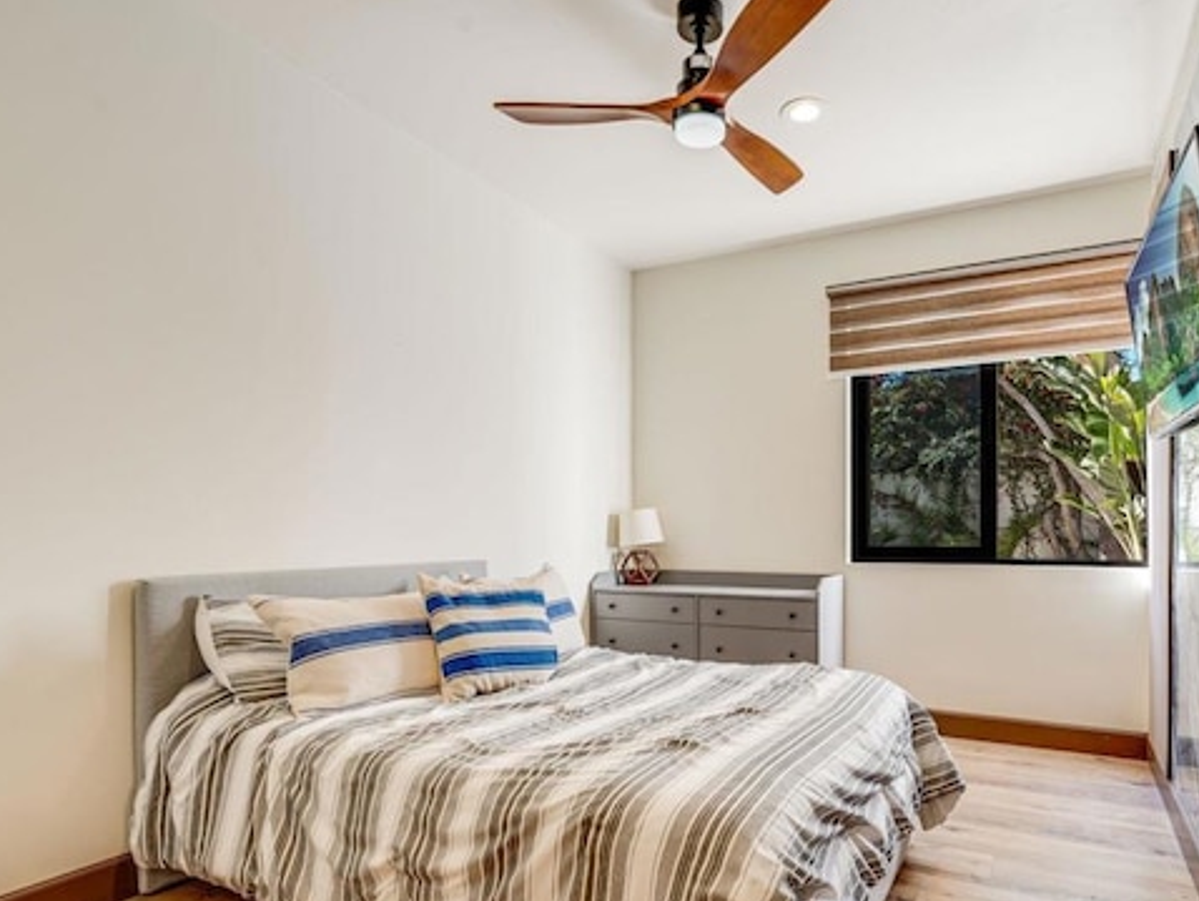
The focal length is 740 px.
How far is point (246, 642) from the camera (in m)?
2.230
